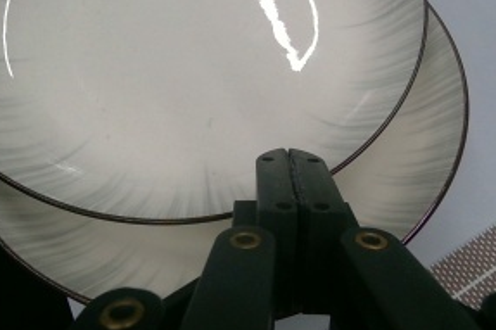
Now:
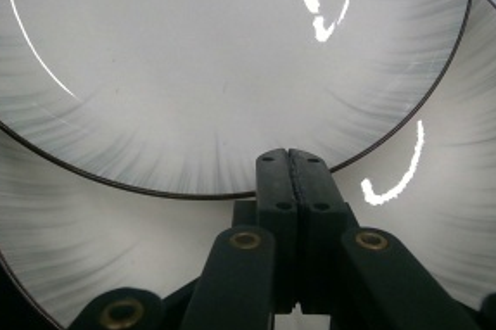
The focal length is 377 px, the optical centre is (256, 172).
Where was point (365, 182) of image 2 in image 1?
hidden
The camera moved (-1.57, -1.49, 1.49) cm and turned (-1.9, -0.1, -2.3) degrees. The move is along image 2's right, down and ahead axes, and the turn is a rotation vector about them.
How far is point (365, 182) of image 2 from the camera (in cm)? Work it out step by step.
Match in image 1: hidden, so can't triangulate
Depth by eye ≈ 13.2 cm
